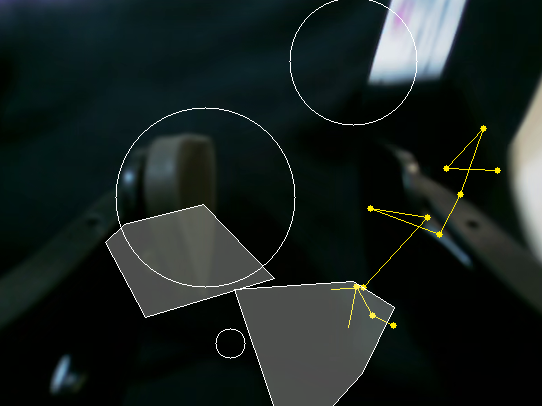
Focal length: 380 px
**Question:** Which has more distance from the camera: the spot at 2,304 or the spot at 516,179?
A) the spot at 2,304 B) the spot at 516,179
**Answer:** B

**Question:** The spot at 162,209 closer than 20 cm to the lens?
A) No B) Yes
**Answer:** B

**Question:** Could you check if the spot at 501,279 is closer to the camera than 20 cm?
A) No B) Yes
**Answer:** B

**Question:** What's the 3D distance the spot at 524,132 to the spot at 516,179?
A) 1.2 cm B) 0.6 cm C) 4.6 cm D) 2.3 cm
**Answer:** D

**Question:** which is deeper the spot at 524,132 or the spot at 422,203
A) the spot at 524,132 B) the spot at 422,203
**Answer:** A

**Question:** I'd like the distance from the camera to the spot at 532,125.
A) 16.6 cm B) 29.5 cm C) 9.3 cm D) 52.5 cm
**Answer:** A

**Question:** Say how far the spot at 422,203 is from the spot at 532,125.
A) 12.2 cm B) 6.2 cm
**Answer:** A

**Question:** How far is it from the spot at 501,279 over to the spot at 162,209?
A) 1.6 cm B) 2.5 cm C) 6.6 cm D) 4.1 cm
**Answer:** C

